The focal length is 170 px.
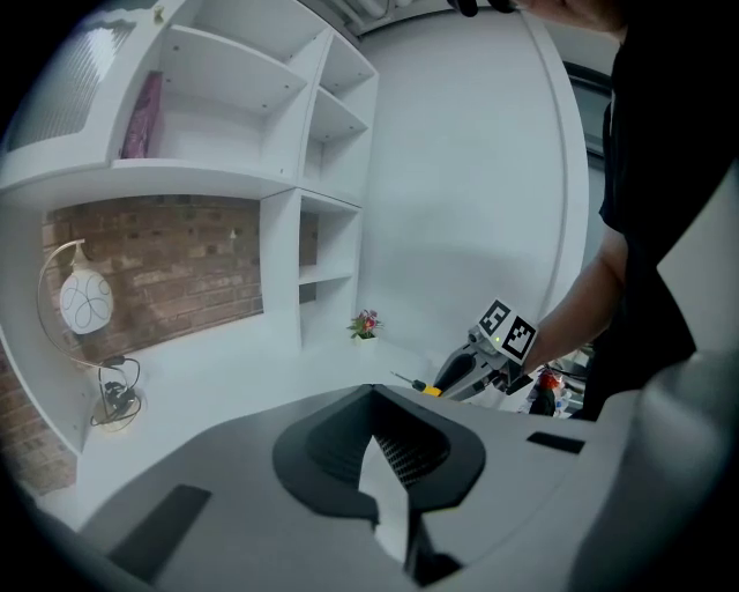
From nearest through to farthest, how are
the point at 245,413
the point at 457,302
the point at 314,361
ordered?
the point at 245,413
the point at 314,361
the point at 457,302

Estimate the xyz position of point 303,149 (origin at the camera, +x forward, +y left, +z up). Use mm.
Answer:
(363, 177, 386)

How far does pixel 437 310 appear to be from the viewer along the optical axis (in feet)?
2.450

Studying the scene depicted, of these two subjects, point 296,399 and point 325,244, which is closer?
point 296,399

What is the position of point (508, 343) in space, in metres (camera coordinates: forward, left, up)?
(0.212, -0.202, -0.070)

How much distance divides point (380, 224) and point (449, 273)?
0.393m

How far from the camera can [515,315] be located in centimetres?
21.4

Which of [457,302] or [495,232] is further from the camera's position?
[457,302]

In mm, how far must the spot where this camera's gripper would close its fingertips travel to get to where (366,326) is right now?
477

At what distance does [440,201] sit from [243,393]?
94.2 centimetres

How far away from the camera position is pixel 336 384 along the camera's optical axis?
18.01 inches

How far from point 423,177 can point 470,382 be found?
77.3 cm

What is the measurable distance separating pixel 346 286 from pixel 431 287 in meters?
0.367

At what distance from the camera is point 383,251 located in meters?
0.823

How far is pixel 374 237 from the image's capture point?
83.3cm

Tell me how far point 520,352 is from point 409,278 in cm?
60.0

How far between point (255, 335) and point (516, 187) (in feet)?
3.788

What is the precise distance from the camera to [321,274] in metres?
0.591

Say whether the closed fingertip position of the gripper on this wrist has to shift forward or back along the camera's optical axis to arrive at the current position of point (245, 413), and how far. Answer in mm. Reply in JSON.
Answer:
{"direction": "forward", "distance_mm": 202}

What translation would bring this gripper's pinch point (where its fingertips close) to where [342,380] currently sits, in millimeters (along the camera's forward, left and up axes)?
(363, 89, -193)

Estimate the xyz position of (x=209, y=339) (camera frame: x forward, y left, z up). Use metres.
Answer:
(0.463, 0.549, -0.148)

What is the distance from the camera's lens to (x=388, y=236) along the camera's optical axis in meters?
0.794

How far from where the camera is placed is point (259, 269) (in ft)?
2.179

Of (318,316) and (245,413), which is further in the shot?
(318,316)

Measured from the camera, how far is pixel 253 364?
1.531 feet

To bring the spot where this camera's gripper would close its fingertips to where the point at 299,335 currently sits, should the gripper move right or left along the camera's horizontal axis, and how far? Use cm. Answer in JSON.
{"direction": "left", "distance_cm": 23.7}

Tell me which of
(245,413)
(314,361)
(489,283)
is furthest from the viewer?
(489,283)
